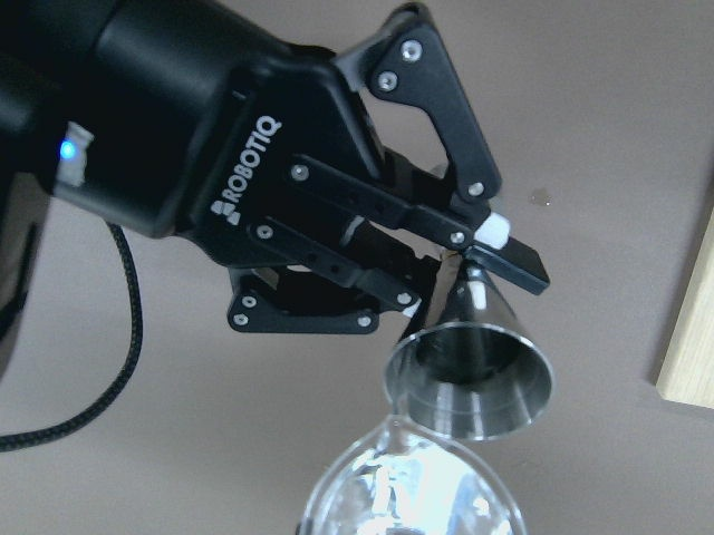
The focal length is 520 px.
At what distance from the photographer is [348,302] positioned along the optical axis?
200 millimetres

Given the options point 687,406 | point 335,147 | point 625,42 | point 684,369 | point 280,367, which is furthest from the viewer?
point 280,367

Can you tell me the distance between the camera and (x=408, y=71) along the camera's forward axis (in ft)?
0.458

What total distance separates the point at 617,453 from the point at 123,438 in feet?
1.504

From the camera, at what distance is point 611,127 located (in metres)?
0.335

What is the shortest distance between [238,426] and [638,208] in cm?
38.1

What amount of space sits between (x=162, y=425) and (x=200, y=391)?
0.207 feet

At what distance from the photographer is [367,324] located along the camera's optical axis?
0.199 m

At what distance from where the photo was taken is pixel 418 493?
0.155 m

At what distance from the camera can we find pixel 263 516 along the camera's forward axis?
0.512m

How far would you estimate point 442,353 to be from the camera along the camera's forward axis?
0.555ft

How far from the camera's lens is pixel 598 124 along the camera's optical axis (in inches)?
13.24

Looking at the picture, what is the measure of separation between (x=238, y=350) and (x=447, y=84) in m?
0.364

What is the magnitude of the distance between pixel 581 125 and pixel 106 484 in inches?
22.37

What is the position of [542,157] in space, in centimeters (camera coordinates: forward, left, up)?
(35.0, -12.5, 7.4)

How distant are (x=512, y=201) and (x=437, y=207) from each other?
21.3cm

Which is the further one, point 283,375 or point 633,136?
point 283,375

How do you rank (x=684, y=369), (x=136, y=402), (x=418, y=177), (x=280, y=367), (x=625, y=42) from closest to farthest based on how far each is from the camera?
(x=418, y=177), (x=625, y=42), (x=684, y=369), (x=280, y=367), (x=136, y=402)

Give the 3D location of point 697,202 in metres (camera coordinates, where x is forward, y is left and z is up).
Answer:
(0.338, -0.223, 0.042)

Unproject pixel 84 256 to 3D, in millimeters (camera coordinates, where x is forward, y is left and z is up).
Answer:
(462, 245, 8)

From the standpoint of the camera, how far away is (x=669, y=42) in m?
0.313

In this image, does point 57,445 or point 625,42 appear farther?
point 57,445
